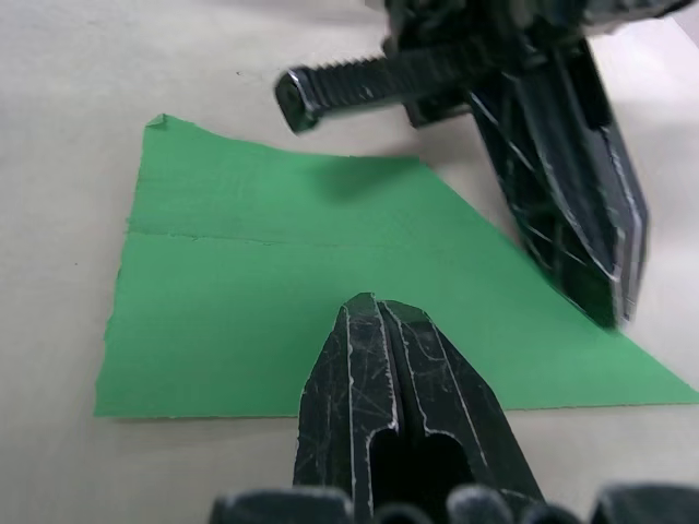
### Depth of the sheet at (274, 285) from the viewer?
10.5 centimetres.

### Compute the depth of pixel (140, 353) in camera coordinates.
9.2 centimetres.

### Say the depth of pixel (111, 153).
11.2 centimetres.

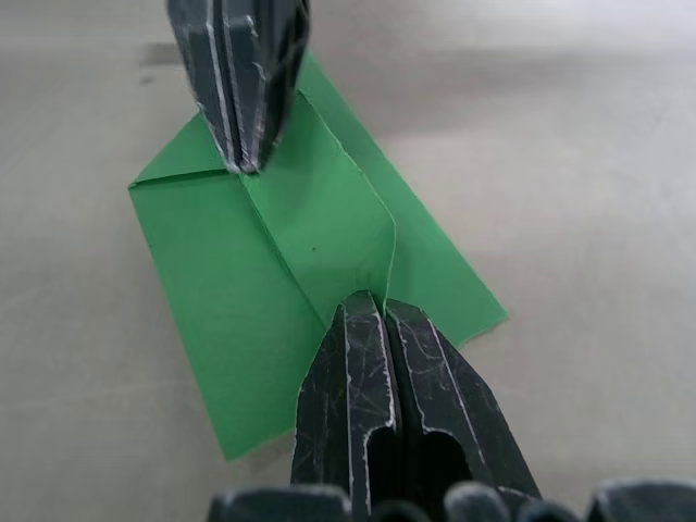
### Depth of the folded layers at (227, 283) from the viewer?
10.4 centimetres.

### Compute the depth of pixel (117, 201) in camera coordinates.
11.8 centimetres.

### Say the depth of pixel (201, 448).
8.8 centimetres.

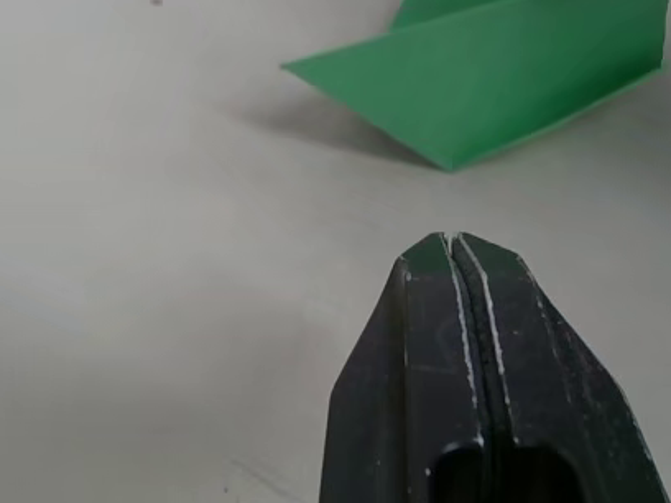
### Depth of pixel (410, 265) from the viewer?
7.9 centimetres.

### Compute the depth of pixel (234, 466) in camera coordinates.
14.7 centimetres.

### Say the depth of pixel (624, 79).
22.3 centimetres.

